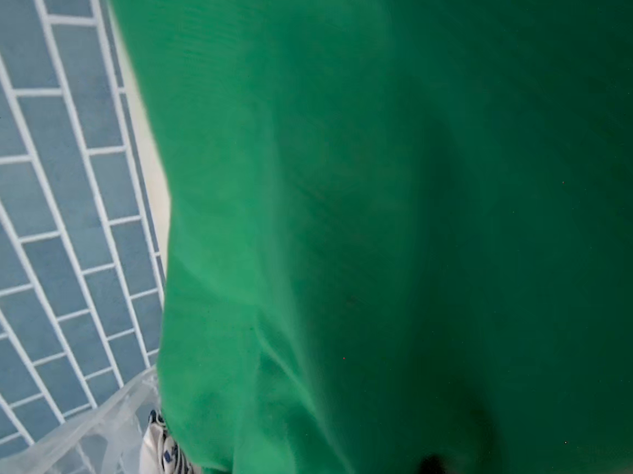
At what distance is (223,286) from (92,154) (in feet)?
1.369

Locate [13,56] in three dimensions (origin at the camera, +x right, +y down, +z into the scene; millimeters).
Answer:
(-268, -155, 408)

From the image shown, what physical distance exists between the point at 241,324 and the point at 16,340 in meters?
0.552

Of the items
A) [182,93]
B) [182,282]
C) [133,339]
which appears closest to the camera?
[182,93]

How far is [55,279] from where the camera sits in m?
0.550

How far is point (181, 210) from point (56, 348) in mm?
589

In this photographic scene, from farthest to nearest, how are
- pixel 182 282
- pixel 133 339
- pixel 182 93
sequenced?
pixel 133 339
pixel 182 282
pixel 182 93

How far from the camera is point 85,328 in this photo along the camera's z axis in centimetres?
61.1

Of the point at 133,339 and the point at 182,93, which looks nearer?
the point at 182,93

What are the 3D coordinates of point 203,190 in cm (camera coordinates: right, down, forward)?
(-3.1, -1.3, 11.7)

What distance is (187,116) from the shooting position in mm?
103

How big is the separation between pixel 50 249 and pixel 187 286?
44.5cm

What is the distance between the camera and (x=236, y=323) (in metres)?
0.153

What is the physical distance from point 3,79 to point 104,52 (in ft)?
0.277

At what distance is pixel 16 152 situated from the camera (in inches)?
17.86

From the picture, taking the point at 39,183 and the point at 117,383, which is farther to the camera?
the point at 117,383

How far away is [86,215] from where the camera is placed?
522 millimetres

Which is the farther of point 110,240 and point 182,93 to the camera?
point 110,240

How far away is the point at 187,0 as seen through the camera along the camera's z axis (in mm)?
83

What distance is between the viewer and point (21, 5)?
15.33 inches

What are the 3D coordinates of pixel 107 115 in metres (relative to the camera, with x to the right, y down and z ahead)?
(-0.221, -0.126, 0.467)

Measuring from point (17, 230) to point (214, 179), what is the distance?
0.487 meters

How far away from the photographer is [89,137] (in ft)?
1.554
